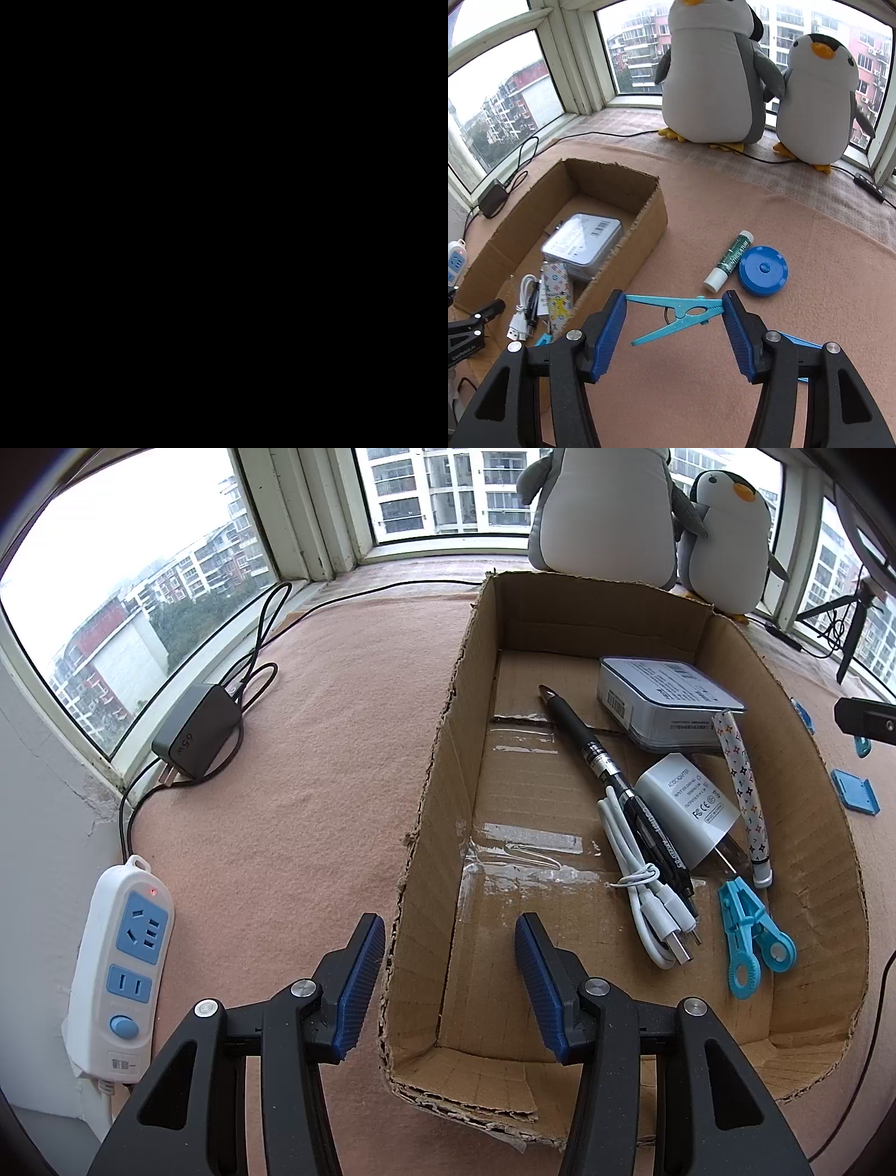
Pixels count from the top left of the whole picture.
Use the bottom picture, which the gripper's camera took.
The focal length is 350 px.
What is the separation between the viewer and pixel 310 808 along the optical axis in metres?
0.18

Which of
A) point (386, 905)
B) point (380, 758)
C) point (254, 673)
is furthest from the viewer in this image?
point (254, 673)

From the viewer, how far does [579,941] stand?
123 millimetres

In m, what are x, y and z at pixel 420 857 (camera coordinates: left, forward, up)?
(0.008, 0.090, -0.007)

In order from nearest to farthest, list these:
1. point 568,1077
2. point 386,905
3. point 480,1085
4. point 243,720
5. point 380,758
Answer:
point 480,1085, point 568,1077, point 386,905, point 380,758, point 243,720

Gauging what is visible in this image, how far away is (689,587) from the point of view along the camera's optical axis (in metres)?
0.28

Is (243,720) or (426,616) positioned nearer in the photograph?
(243,720)

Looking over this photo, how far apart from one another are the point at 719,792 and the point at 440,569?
16.74 inches

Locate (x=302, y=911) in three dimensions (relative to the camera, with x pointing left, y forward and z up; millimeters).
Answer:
(69, 148, -38)

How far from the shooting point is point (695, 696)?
0.13 m

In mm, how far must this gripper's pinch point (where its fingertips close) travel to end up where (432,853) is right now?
42

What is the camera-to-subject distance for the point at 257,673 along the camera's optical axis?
264 mm

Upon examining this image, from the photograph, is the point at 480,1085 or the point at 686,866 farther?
the point at 686,866

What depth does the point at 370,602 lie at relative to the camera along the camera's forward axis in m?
0.31

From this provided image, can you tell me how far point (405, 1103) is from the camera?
0.337ft

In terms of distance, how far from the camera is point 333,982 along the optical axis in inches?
3.15

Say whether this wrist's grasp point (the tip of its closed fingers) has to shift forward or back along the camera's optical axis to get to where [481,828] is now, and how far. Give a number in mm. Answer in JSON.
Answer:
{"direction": "forward", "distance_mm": 23}

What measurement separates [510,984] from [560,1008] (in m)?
0.05

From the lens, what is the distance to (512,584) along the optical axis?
18.0 centimetres

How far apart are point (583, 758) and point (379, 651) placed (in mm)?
187

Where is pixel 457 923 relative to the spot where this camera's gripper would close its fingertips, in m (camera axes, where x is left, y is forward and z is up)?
(-0.003, 0.002, -0.002)

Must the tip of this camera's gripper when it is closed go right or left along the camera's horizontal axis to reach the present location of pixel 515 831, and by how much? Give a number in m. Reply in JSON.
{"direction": "right", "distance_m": 0.029}

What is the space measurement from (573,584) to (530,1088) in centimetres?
26.1

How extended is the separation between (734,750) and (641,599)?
0.13 metres

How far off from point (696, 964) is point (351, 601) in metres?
0.44

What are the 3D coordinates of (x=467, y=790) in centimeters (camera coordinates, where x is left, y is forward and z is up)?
(-0.8, 14.4, 1.7)

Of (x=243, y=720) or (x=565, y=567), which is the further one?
(x=565, y=567)
